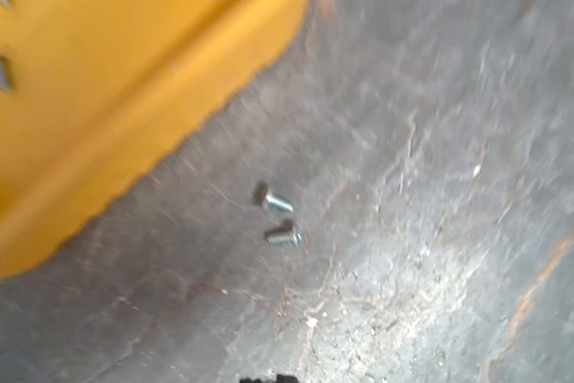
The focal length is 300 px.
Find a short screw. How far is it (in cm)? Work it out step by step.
Pixel: (268, 199)
Edges: (256, 189), (285, 211)
Size in pixels = sqrt((285 - 256)^2 + (211 - 189)^2) = 36 px
Real size ≈ 1.8 cm
Depth = focal length * real size / size in pixels = 300 * 1.8 / 36 = 15.0 cm
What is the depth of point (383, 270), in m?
0.154
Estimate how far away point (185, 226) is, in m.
0.156
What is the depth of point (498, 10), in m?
0.148
